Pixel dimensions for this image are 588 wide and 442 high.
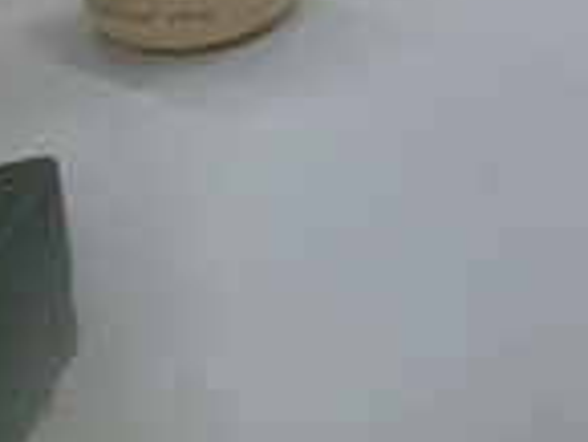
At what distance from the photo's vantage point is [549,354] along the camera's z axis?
0.225 meters

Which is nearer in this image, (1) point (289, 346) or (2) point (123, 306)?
(1) point (289, 346)

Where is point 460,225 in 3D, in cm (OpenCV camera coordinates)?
(5.2, 0.1, 27.2)

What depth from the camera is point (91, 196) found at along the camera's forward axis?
32.0 centimetres

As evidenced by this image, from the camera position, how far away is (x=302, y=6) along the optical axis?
42.6cm

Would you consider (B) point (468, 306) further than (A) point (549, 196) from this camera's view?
No

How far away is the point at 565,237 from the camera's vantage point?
259 millimetres

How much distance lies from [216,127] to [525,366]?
167 millimetres

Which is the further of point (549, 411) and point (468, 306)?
point (468, 306)

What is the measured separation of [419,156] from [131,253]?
0.332ft

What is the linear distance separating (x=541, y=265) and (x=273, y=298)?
78 mm

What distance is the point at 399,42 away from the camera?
1.241 ft

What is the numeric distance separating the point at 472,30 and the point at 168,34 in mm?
133

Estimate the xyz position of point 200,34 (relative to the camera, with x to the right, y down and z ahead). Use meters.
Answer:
(-0.040, -0.082, 0.389)

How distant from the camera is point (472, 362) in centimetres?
22.7

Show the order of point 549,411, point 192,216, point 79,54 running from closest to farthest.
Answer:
1. point 549,411
2. point 192,216
3. point 79,54

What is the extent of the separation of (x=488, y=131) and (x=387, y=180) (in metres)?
0.044

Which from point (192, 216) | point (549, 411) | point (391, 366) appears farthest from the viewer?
point (192, 216)

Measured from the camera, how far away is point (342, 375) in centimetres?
23.4

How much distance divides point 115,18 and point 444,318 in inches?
8.92

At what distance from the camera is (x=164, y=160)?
13.05 inches

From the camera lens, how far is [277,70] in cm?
37.4

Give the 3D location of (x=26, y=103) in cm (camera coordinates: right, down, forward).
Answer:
(-11.1, -5.1, 38.7)
